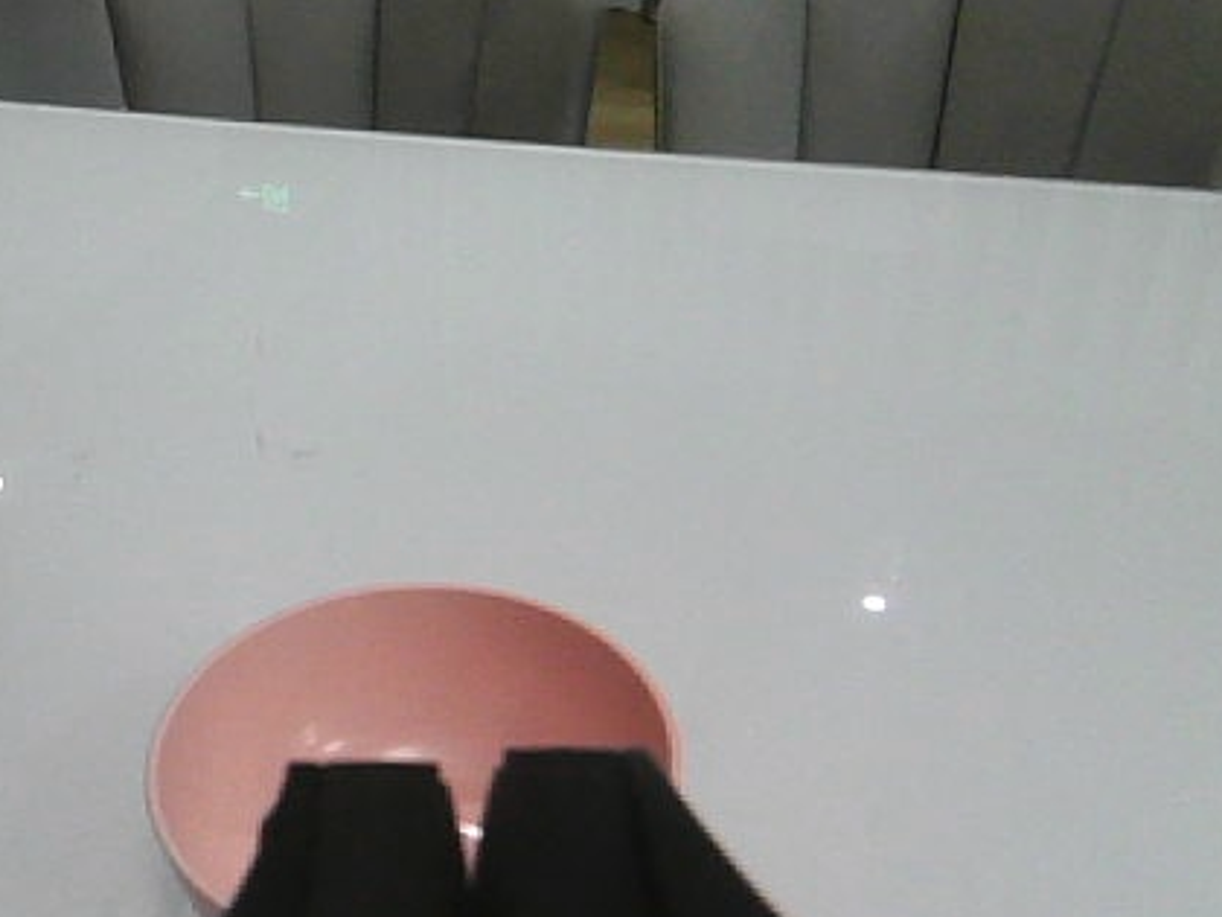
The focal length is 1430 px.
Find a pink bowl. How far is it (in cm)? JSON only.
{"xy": [402, 673], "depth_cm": 42.2}
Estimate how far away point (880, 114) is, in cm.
124.8
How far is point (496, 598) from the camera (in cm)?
42.0
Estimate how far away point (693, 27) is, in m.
1.18
